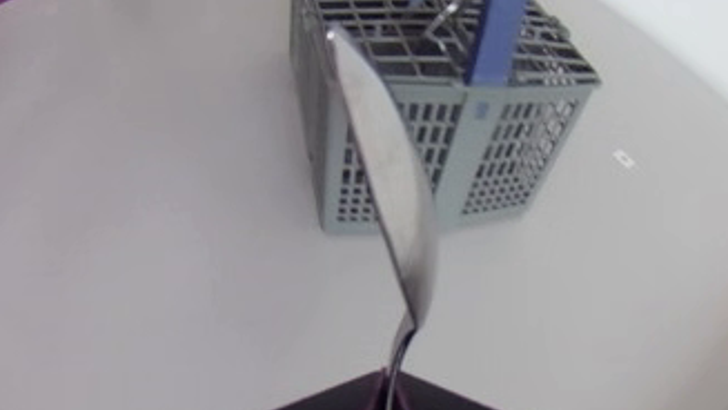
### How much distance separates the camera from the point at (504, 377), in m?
About 0.260 metres.

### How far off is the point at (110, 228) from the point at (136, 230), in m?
About 0.020 metres.

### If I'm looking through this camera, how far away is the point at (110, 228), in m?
About 0.298 metres.

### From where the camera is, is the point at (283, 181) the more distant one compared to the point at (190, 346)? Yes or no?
Yes.

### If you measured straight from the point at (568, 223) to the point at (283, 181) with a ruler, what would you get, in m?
About 0.200 metres.

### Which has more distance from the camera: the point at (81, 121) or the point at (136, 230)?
The point at (81, 121).

